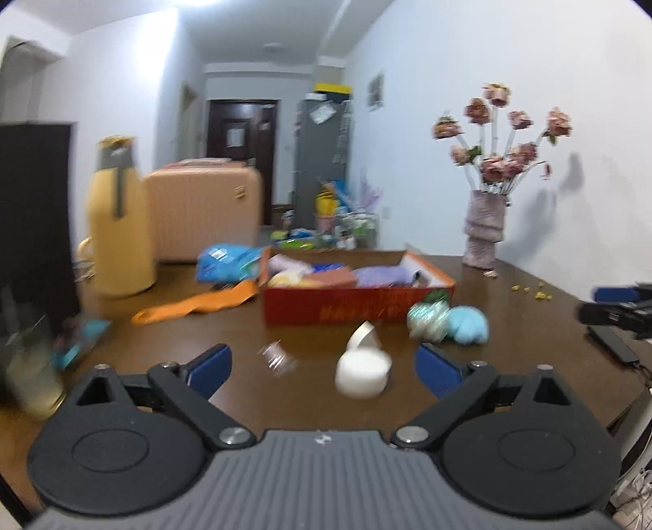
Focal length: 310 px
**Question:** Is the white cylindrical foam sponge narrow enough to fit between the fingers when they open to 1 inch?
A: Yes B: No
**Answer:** B

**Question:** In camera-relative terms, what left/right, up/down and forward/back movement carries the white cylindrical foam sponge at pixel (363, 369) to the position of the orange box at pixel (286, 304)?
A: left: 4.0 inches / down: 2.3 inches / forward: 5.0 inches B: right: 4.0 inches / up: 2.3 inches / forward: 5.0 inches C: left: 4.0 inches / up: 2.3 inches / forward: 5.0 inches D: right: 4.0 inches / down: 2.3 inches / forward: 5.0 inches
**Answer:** C

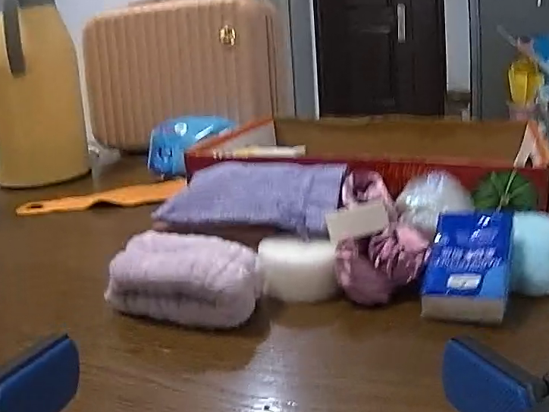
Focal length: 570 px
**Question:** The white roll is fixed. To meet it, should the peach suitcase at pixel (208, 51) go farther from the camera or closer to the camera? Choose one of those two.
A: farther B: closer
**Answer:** B

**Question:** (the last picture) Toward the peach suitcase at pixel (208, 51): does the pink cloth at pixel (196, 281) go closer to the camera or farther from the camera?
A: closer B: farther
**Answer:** B

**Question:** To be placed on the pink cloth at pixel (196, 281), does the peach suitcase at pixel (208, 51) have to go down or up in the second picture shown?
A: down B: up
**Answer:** A

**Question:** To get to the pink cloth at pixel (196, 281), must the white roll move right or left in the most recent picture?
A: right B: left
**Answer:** B

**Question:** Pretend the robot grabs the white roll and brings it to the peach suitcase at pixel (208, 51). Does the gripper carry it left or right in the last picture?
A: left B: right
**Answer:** A

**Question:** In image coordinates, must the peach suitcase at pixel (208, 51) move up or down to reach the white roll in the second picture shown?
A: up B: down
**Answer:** B

